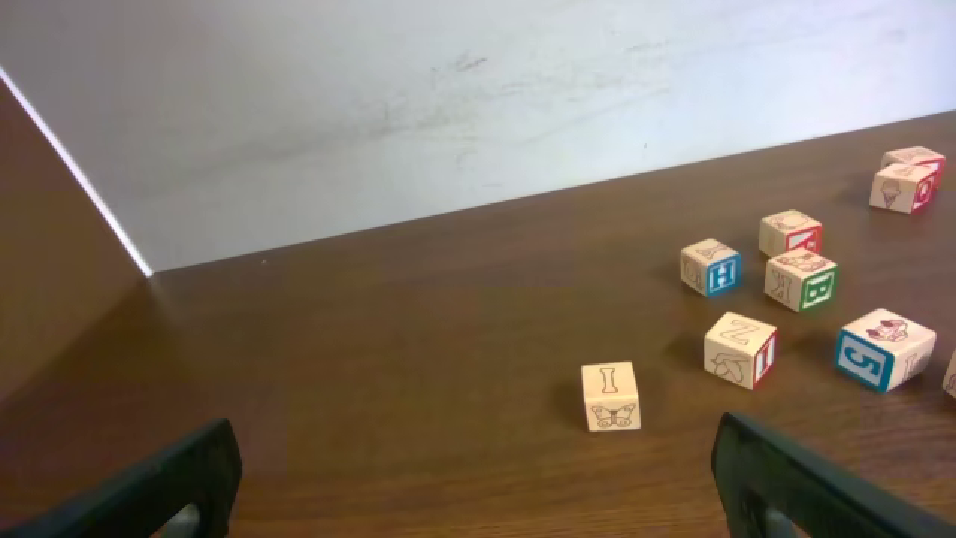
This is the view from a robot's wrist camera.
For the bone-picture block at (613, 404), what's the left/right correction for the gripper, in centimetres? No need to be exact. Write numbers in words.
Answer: Eight centimetres right.
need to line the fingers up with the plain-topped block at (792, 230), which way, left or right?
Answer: Right.
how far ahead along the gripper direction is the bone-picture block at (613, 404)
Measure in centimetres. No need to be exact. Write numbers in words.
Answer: Fourteen centimetres.
